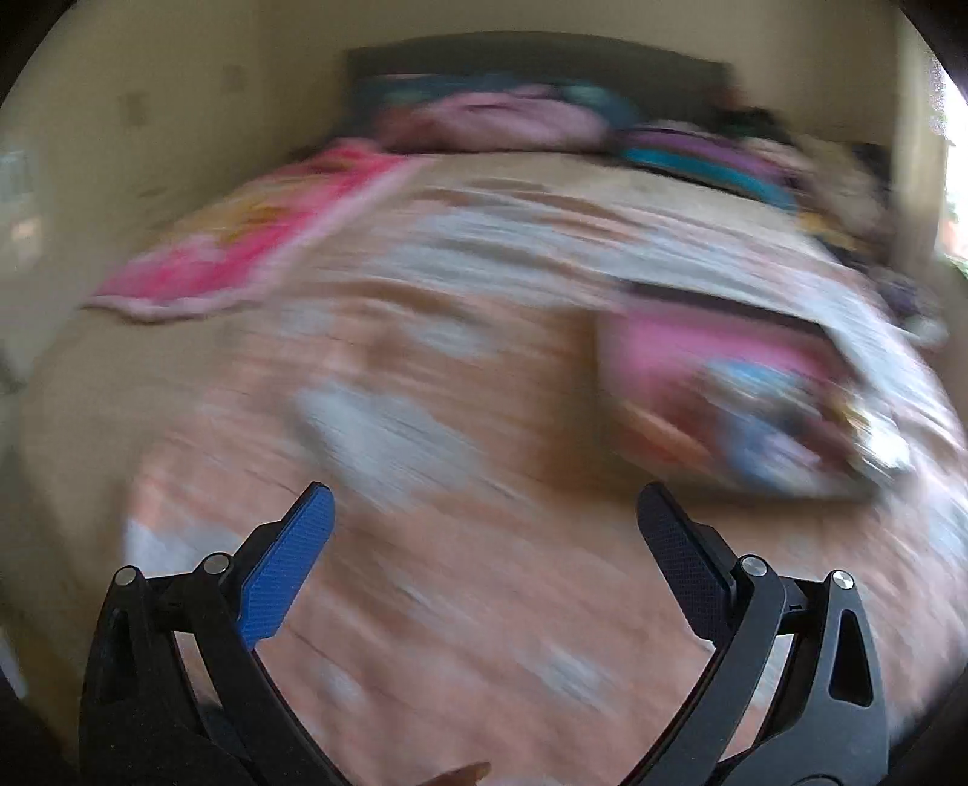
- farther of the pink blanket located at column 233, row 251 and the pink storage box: pink blanket
